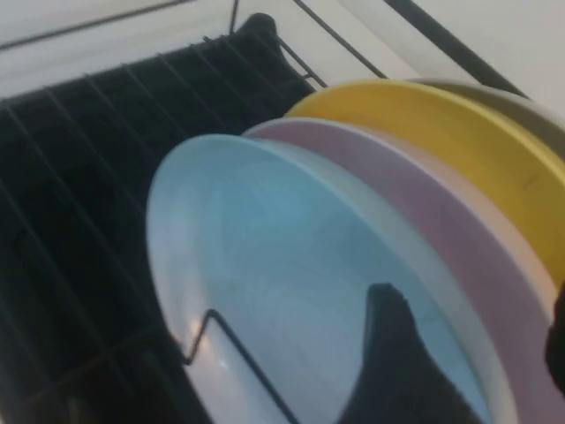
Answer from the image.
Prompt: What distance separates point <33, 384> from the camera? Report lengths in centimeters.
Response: 27.2

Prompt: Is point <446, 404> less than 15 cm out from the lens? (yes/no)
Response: yes

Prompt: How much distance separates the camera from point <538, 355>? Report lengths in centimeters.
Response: 13.9

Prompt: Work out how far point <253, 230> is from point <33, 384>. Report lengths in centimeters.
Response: 15.3

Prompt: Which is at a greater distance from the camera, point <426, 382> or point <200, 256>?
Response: point <200, 256>

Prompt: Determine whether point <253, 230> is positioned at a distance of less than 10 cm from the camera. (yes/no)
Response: no

